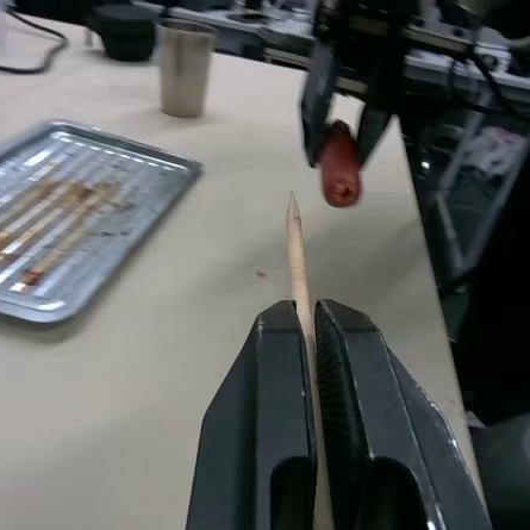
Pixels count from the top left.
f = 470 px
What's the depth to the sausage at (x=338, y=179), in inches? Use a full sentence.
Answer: The estimated depth of the sausage at (x=338, y=179) from the camera is 8.4 in.
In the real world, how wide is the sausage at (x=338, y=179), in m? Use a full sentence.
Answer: To grasp the sausage at (x=338, y=179), the gripper must open about 0.019 m.
